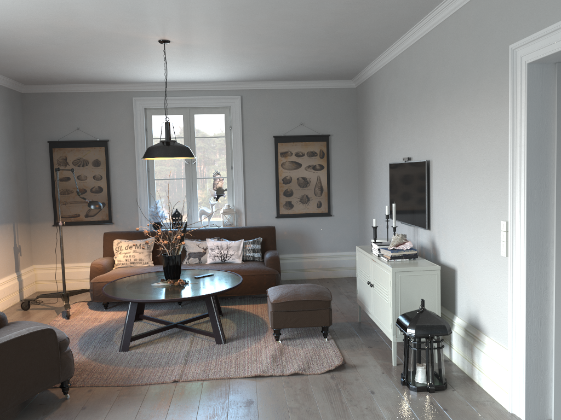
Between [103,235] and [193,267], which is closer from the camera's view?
[193,267]

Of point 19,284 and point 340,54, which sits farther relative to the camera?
point 19,284

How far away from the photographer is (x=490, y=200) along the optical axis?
126 inches

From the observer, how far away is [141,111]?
21.4ft

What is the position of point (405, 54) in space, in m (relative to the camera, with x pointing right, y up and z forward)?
(1.21, 1.48, 4.71)

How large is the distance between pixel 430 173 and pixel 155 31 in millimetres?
2654

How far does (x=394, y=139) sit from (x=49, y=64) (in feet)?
12.4

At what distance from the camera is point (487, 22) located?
10.3 feet

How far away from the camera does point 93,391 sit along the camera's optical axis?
3.41m

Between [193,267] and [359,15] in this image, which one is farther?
[193,267]

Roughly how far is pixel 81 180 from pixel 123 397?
12.9 feet

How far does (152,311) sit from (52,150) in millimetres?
2713

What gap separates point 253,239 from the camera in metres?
6.13

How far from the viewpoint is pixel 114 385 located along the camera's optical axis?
137 inches

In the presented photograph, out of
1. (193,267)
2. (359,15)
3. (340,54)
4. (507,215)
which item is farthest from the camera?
(193,267)

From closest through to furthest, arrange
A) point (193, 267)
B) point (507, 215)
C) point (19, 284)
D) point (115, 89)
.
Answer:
point (507, 215) → point (193, 267) → point (19, 284) → point (115, 89)

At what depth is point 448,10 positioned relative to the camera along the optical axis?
12.0 feet

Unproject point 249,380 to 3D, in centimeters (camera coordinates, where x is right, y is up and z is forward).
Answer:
(-22, -126, 352)

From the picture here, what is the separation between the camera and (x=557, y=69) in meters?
2.70

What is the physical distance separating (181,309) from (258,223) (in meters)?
1.81

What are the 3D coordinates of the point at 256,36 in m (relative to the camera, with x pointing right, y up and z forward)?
(-0.22, 1.54, 4.39)

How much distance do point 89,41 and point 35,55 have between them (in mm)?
819

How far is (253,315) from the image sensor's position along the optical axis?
5085 mm
